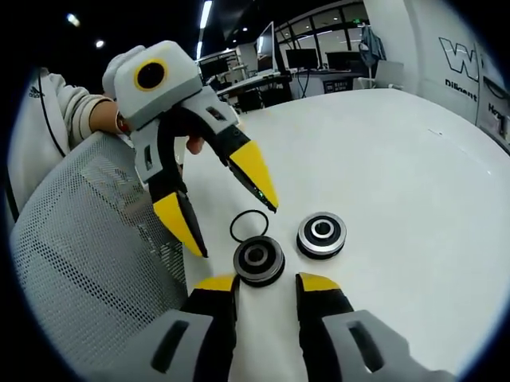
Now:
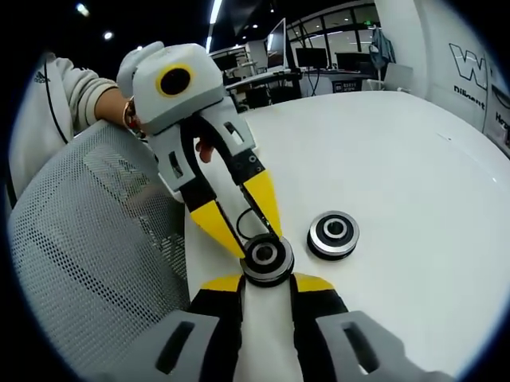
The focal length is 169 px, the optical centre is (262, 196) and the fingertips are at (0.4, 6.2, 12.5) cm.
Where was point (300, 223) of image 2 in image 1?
[289, 225]
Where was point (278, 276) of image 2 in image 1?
[270, 276]
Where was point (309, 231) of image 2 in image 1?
[298, 233]
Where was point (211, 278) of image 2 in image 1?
[205, 279]
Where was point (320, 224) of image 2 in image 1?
[308, 225]
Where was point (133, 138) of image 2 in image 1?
[127, 147]
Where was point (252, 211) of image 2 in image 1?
[243, 215]
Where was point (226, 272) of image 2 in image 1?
[220, 273]
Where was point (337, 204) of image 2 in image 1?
[325, 205]
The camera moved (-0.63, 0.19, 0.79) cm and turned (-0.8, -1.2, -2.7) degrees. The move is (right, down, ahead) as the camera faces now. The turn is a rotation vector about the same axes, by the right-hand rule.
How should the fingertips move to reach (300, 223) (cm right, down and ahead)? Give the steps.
Match in image 1: (289, 225)
Lens distortion: small
Corrected for the turn = (289, 225) rotated by (0.8, 1.2, 2.7) degrees = (291, 224)
Parallax in x = 291 − 300 = -9 px, too small to triangulate
Estimated depth ≈ 15.8 cm
Right of the camera ≈ 3.7 cm
Down from the camera ≈ 2.6 cm
From the fingertips = (right, down, depth) − fingertips = (3.7, 2.6, 15.8) − (0.4, 6.2, 12.5) = (3.3, -3.6, 3.3) cm
Between the fingers? no
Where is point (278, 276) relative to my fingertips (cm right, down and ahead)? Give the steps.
Match in image 1: (270, 276)
Lens distortion: small
Corrected for the turn = (270, 276) rotated by (0.8, 1.2, 2.7) degrees = (270, 274)
Parallax in x = 270 − 278 = -8 px, too small to triangulate
Estimated depth ≈ 11.0 cm
Right of the camera ≈ 1.2 cm
Down from the camera ≈ 5.7 cm
From the fingertips = (right, down, depth) − fingertips = (1.2, 5.7, 11.0) − (0.4, 6.2, 12.5) = (0.8, -0.5, -1.5) cm
Between the fingers? yes
